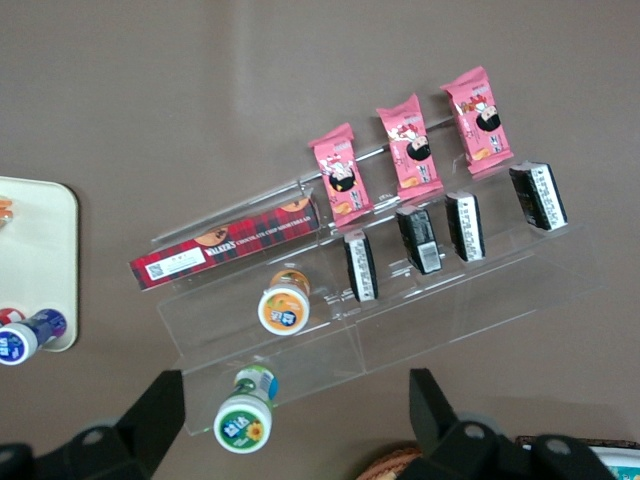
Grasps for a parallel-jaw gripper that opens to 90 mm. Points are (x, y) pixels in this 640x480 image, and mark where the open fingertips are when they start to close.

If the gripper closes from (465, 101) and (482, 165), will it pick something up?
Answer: No

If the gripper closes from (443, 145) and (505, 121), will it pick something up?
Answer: Yes

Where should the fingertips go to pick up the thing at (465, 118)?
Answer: [[442, 136], [502, 119]]

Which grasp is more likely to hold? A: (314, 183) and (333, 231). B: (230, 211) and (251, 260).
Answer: B

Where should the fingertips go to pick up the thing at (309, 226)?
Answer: [[219, 216], [238, 264]]

